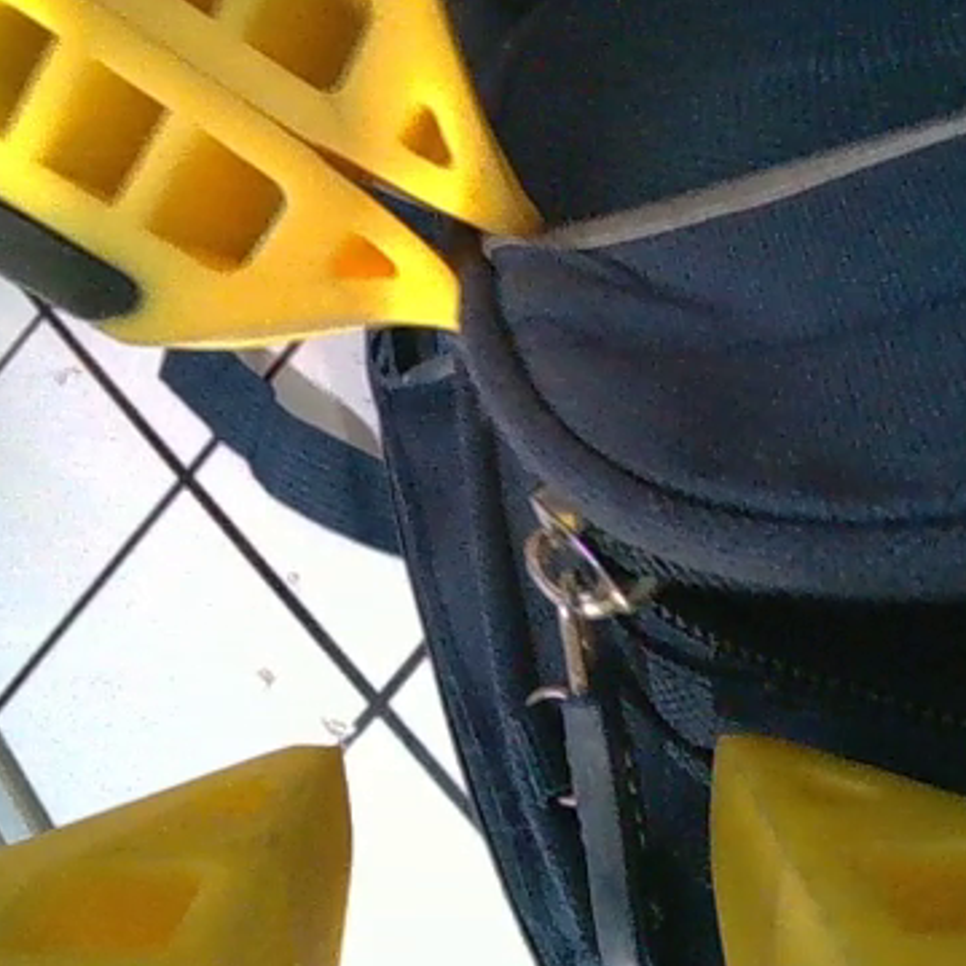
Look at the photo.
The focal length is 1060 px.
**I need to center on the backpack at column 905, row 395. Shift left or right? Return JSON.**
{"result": "right"}

